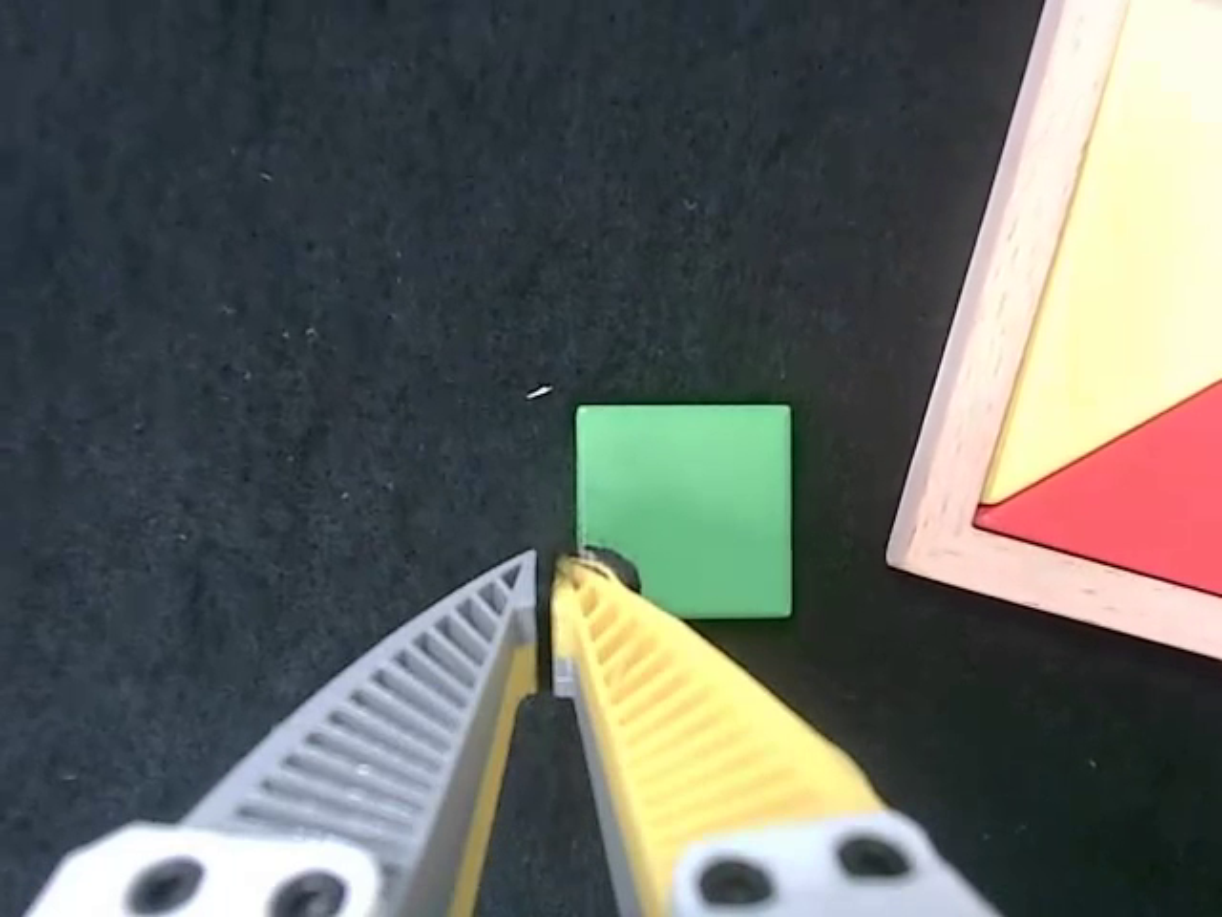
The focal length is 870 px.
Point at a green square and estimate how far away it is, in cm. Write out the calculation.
Location: (686, 505)
Edges: (577, 512), (791, 512)
Apparent size = 791 - 577 = 214 px
True size: about 3.5 cm
Distance from the camera = focal length * true size / apparent size = 870 * 3.5 / 214 = 14.2 cm
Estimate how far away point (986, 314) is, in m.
0.147
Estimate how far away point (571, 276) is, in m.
0.151
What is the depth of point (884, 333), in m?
0.151
